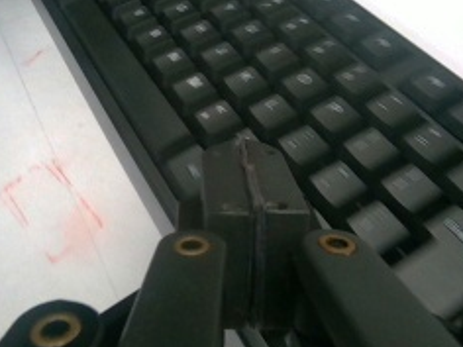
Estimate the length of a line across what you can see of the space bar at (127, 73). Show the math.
Physical size: about 1.6 cm
Edges: (109, 85), (140, 65)
Apparent size = sqrt((140 - 109)^2 + (85 - 65)^2) = 37 px
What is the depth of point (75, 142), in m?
0.19
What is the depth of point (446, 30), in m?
0.21
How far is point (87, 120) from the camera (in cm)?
19.5
